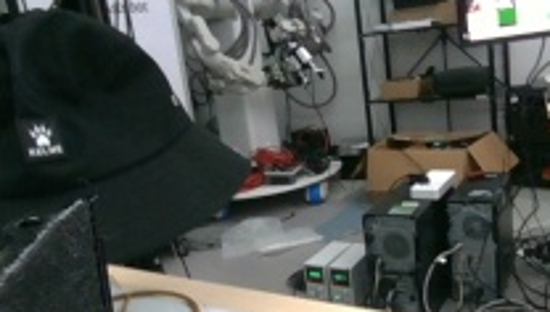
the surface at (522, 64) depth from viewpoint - 3.02 metres
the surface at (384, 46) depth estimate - 3.48 metres
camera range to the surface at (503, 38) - 1.63 metres
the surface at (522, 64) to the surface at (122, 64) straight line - 2.96 metres
